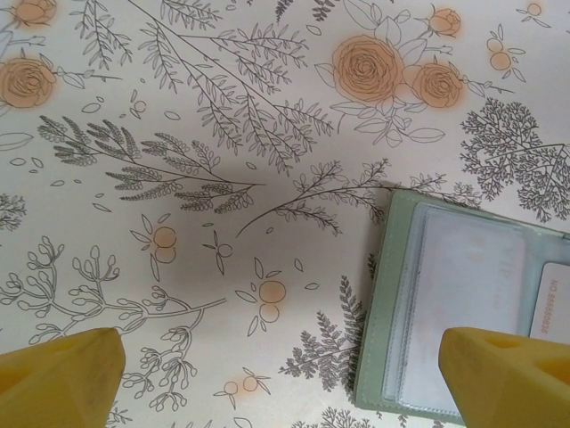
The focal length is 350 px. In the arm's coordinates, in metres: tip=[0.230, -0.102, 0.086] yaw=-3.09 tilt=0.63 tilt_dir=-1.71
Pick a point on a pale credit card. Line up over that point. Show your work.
Pale credit card: at (550, 321)
Where the gripper would land: (273, 311)
Gap right in the picture ≈ 0.140 m
Gap up in the picture ≈ -0.009 m
Picture right, in the arm's axes = (cos(yaw), sin(yaw)) = (cos(-3.09), sin(-3.09)) = (-0.999, -0.052)
Picture up, in the arm's axes = (-sin(yaw), cos(yaw)) = (0.052, -0.999)
Move = gap right × picture right + gap up × picture up = 0.140 × (-0.999, -0.052) + (-0.009) × (0.052, -0.999) = (-0.140, 0.002) m
Target = tip + move = (0.230, -0.102) + (-0.140, 0.002) = (0.090, -0.100) m
Distance to move = √((-0.140)² + 0.002²) = 0.140 m
Lined up before moving (within 0.02 m)? 0.140 ≥ 0.02, so no
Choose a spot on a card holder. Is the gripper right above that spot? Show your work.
Card holder: at (458, 267)
Where the gripper would land: (273, 311)
Gap right in the picture ≈ 0.090 m
Gap up in the picture ≈ 0.019 m
Picture right, in the arm's axes = (cos(yaw), sin(yaw)) = (cos(-3.09), sin(-3.09)) = (-0.999, -0.052)
Picture up, in the arm's axes = (-sin(yaw), cos(yaw)) = (0.052, -0.999)
Move = gap right × picture right + gap up × picture up = 0.090 × (-0.999, -0.052) + 0.019 × (0.052, -0.999) = (-0.089, -0.024) m
Target = tip + move = (0.230, -0.102) + (-0.089, -0.024) = (0.141, -0.126) m
Distance to move = √((-0.089)² + (-0.024)²) = 0.092 m
Lined up (within 0.02 m)? 0.092 ≥ 0.02, so no
